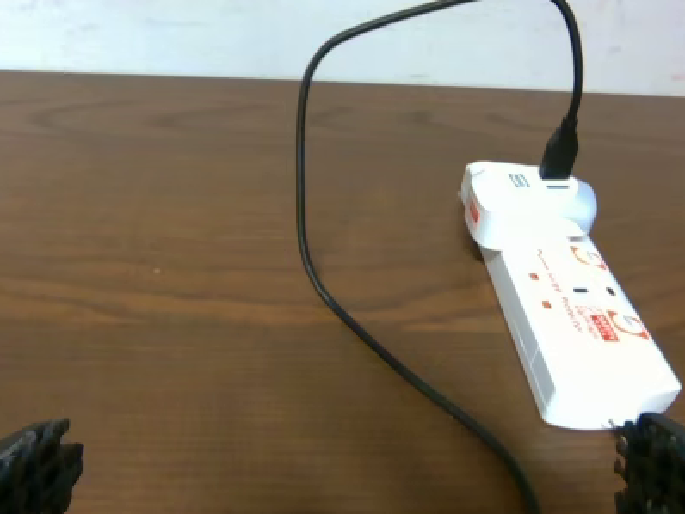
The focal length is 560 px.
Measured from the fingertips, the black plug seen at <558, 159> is 10.4 in away.
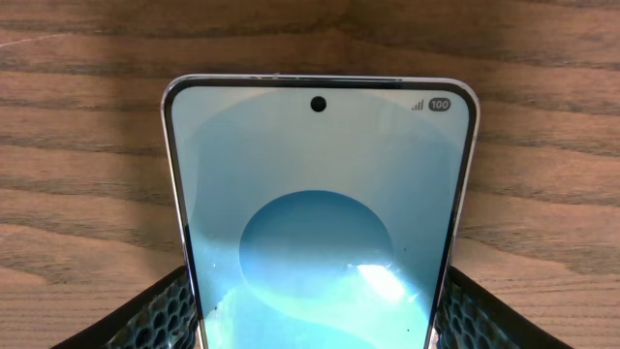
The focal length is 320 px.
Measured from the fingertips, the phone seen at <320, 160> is 1.7 in away.
